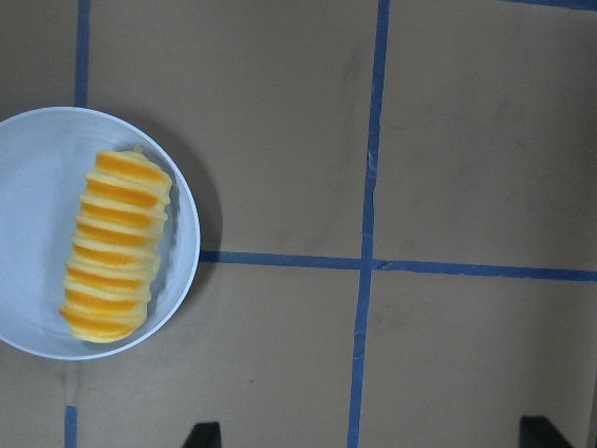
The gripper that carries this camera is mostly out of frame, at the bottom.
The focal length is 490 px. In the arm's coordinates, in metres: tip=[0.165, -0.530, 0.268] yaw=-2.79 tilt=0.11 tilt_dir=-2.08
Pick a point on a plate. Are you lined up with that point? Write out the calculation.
Plate: at (43, 148)
Going straight down, the gripper lands at: (320, 306)
Offset right in the image ≈ -0.223 m
Offset up in the image ≈ 0.139 m
Image right, in the arm's axes = (cos(yaw), sin(yaw)) = (cos(-2.79), sin(-2.79)) = (-0.939, -0.344)
Image up, in the arm's axes = (-sin(yaw), cos(yaw)) = (0.344, -0.939)
Move = offset right × image right + offset up × image up = -0.223 × (-0.939, -0.344) + 0.139 × (0.344, -0.939) = (0.257, -0.054) m
Target = tip + move = (0.165, -0.530) + (0.257, -0.054) = (0.422, -0.584) m
Distance to move = √(0.257² + (-0.054)²) = 0.263 m
Lined up (within 0.02 m)? 0.263 ≥ 0.02, so no
